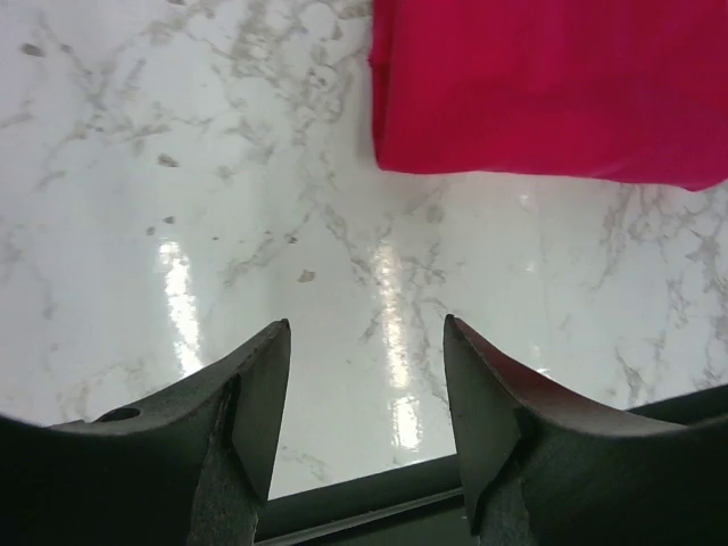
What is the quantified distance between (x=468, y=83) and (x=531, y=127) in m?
0.05

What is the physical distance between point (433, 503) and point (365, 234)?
0.20 meters

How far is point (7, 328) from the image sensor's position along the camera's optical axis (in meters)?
0.24

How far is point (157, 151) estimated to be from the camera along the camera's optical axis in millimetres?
252

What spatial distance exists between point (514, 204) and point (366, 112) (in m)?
0.12

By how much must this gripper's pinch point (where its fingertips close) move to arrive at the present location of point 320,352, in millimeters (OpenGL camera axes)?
(-30, -31, -134)

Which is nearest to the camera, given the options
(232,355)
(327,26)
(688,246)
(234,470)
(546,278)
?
(234,470)

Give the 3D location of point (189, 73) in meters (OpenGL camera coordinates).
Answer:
(-0.103, 0.115, -0.253)

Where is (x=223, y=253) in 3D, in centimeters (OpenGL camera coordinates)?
(-8.7, 1.3, -26.5)

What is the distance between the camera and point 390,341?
0.29 meters

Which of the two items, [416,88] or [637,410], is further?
[637,410]

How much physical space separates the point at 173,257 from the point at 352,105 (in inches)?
5.57

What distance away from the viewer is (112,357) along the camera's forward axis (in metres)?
0.25

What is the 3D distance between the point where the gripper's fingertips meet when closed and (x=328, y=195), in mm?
147

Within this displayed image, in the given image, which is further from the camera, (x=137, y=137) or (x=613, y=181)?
(x=613, y=181)

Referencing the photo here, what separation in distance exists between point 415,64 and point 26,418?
0.29 metres

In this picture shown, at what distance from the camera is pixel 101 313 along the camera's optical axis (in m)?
0.25

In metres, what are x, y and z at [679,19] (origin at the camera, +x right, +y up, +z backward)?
(0.209, 0.173, -0.299)

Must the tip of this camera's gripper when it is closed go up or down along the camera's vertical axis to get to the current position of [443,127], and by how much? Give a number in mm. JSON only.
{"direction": "up", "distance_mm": 103}

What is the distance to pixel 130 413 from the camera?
76 millimetres

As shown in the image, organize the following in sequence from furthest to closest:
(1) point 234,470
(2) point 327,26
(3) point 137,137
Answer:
(2) point 327,26, (3) point 137,137, (1) point 234,470

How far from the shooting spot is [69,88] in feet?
0.78

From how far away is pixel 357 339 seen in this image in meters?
0.29

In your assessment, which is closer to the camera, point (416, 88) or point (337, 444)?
point (416, 88)

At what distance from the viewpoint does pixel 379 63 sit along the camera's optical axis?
0.27m

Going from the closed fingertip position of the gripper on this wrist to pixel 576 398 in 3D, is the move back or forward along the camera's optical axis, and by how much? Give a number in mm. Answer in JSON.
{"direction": "back", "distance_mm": 66}

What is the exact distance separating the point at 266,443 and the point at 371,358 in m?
0.18
